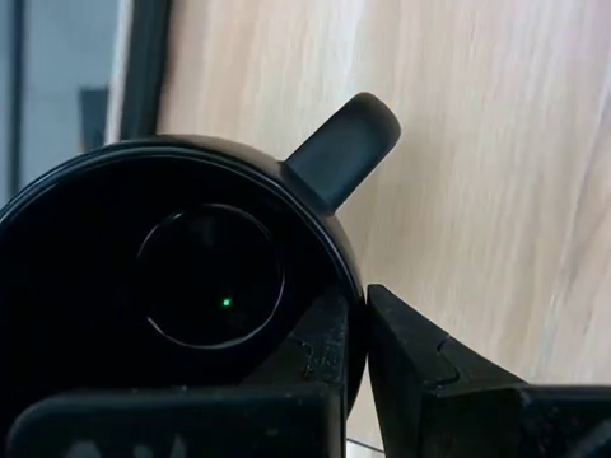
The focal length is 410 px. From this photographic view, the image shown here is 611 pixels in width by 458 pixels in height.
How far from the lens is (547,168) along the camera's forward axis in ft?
0.577

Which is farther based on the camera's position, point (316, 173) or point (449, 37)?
point (449, 37)

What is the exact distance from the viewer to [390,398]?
76mm

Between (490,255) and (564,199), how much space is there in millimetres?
39

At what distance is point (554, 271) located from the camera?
179 millimetres

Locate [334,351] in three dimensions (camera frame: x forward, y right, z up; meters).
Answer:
(0.068, 0.005, -0.020)

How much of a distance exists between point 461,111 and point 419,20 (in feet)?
0.151

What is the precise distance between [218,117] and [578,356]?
24.4 cm

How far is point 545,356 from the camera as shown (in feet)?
0.610

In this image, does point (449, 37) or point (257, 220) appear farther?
point (449, 37)

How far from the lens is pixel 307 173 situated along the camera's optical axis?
0.116 m

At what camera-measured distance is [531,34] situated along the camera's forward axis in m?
0.172

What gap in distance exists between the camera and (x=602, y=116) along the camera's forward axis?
167 mm

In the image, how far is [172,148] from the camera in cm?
9.1

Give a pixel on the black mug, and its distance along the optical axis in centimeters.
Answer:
(149, 299), 14.5 centimeters

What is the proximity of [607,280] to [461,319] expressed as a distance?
0.091 meters

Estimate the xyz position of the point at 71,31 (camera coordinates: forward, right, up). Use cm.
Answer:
(142.1, -79.7, 67.6)
